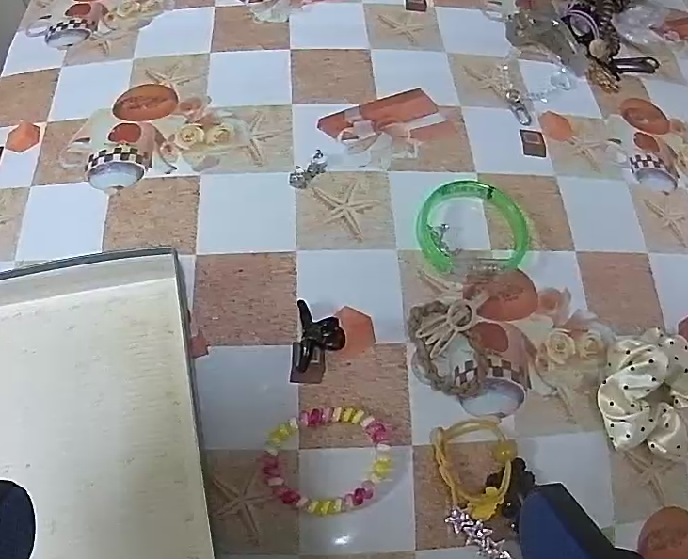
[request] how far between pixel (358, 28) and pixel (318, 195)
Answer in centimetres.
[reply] 18.1 centimetres
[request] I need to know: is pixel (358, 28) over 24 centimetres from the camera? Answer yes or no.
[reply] Yes
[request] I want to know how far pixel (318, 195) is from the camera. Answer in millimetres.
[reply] About 401 millimetres from the camera.
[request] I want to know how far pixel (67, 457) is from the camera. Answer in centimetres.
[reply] Close to 30.5 centimetres.
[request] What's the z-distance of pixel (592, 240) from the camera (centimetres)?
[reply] The camera is 40.3 centimetres from pixel (592, 240).
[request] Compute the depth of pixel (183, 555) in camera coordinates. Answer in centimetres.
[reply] The camera is 29.0 centimetres from pixel (183, 555).
